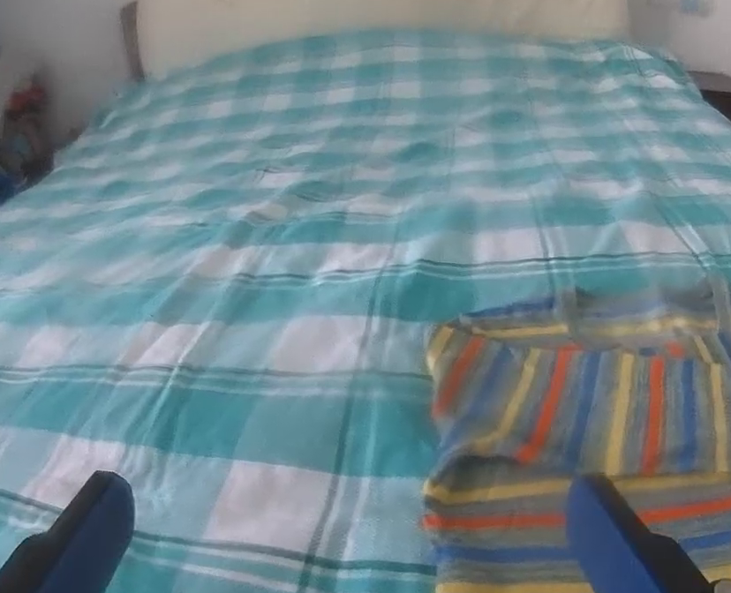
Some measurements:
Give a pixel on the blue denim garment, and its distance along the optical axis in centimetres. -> No blue denim garment visible
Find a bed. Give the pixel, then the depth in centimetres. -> (264, 233), 72.0 centimeters
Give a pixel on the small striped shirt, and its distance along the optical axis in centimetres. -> (661, 498), 29.3 centimeters
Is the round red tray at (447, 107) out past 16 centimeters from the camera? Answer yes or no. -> Not in the image
